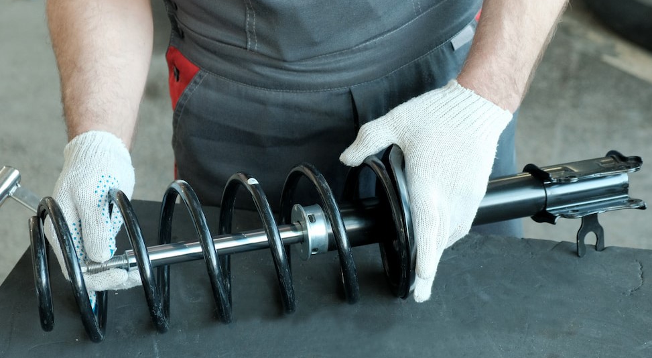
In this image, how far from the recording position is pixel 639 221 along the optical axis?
2499 mm

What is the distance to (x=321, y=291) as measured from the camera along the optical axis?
0.81 meters

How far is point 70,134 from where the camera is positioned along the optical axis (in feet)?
3.22

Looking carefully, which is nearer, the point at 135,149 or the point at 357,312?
the point at 357,312

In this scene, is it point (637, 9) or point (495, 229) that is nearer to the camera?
point (495, 229)

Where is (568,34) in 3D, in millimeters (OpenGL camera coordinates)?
(1404, 836, -3720)

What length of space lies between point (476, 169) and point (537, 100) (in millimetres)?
2616

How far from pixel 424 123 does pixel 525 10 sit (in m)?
0.33

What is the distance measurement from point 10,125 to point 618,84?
9.90 ft

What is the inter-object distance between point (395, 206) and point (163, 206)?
29cm

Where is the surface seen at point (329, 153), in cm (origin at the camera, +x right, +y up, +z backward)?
(1, 5, -113)

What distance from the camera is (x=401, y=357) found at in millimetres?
729

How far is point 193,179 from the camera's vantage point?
122 cm

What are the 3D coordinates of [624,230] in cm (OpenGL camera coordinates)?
(115, -20, -247)

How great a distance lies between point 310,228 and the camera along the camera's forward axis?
756 mm

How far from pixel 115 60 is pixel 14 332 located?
0.48 meters

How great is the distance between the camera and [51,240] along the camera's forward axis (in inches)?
30.3

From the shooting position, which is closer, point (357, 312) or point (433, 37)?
point (357, 312)

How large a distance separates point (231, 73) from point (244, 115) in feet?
0.25

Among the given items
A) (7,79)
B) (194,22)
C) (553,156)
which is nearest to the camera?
(194,22)

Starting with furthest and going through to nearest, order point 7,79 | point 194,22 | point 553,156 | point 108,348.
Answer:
point 7,79 → point 553,156 → point 194,22 → point 108,348

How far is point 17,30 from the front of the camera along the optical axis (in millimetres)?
3862

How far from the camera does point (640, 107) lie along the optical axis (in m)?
3.07
